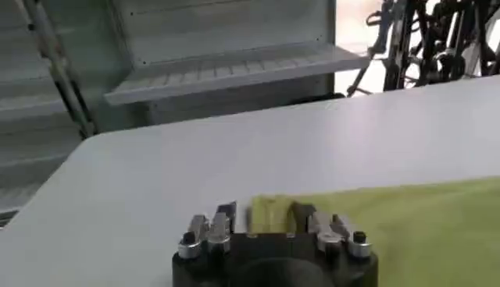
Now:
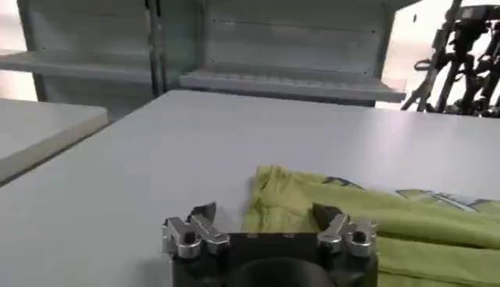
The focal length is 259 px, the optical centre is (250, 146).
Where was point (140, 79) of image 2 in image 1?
[53, 109]
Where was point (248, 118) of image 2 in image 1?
[208, 170]
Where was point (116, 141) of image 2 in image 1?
out of view
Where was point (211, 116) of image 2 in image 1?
[150, 181]
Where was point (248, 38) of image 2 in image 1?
[179, 26]
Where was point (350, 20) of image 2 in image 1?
out of view
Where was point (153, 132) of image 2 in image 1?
[48, 264]
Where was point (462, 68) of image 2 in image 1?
[416, 16]
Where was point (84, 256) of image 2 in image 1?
out of view
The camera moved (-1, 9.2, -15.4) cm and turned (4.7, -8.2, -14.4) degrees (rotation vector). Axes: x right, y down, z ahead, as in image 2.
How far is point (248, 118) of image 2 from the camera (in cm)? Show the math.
In image 1: (208, 170)
Lens distortion: small
With the camera's turn undone = (208, 170) rotated by (-4.7, 8.2, 14.4) degrees = (238, 184)
Parallax in y = 184 − 118 = 66 px
Pixels from centre = 184 − 146 = 38 px
Depth = (focal length × move down − pixels from centre × move ahead) / parallax = (259 × 9.2 − 38 × (-15.4)) / 66 = (2382.8 − (-585.2)) / 66 = 2968 / 66 = 45.0 cm
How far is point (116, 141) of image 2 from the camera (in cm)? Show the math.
In image 1: out of view, so can't triangulate
Estimated depth ≈ 34.0 cm
